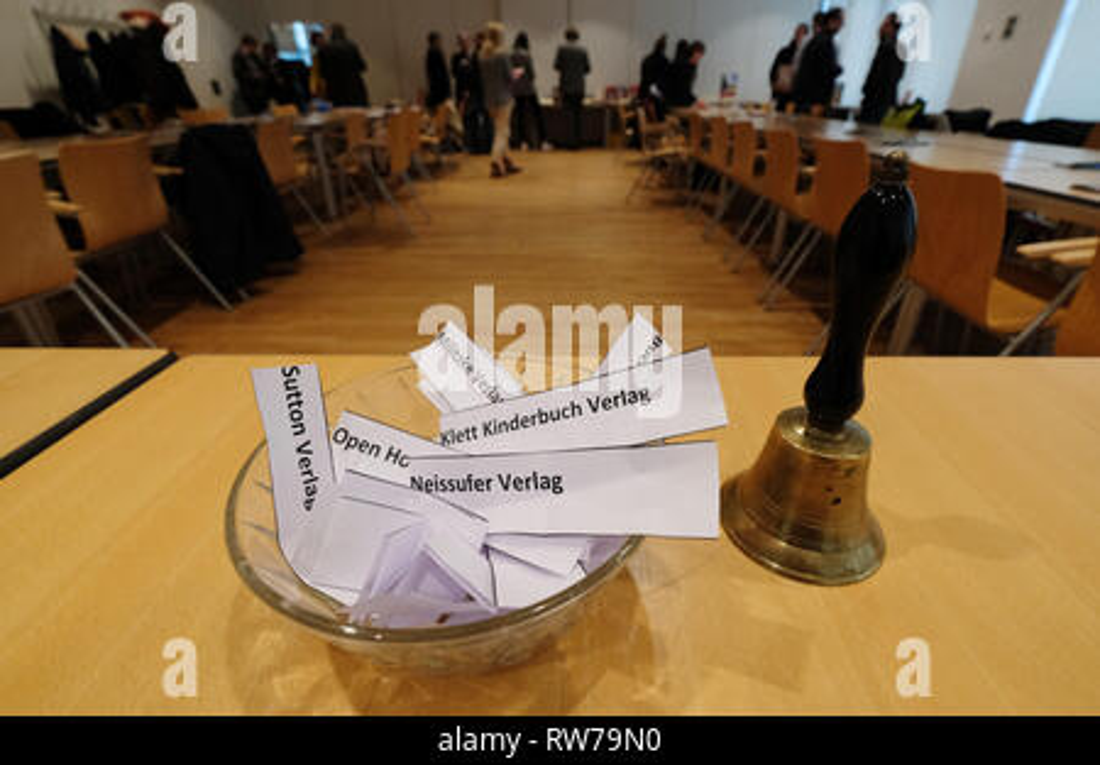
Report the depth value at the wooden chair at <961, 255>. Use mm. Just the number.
1529
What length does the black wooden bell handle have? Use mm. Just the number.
162
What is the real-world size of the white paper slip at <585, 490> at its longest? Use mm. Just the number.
179
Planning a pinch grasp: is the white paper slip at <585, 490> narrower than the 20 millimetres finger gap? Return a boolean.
False
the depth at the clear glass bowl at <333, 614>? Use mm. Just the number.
357
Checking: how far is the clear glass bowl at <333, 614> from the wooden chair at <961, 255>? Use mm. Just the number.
1645
